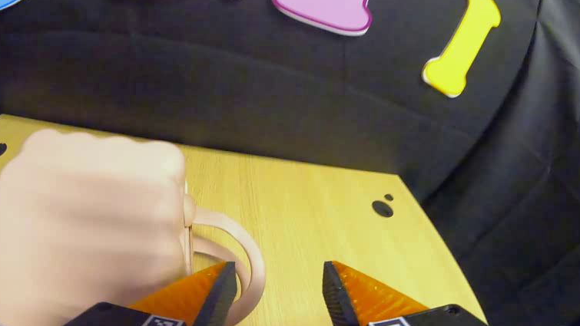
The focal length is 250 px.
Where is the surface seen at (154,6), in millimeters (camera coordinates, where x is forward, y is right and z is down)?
(222, -174, -227)

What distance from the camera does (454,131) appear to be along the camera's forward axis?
53.6 centimetres

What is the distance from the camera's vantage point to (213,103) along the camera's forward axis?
14.79 inches

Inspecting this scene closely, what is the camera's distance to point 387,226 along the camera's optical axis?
0.477 meters

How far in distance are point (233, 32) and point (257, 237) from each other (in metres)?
0.339

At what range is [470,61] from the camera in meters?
0.372

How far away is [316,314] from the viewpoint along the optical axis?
0.912ft

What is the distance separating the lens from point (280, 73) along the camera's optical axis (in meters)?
0.350

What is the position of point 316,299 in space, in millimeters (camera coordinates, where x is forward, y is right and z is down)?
(301, 37, 219)

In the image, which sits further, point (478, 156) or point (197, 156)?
point (478, 156)

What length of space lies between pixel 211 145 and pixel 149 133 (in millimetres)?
124

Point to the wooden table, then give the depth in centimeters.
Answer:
(314, 203), 47.1 centimeters

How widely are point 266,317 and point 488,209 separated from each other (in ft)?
2.525

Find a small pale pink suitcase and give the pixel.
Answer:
(76, 227)

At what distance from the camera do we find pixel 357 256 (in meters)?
0.392

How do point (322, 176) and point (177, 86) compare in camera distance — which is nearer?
point (177, 86)

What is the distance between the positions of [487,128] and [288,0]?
2.186 ft

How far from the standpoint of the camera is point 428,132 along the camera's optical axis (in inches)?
20.38
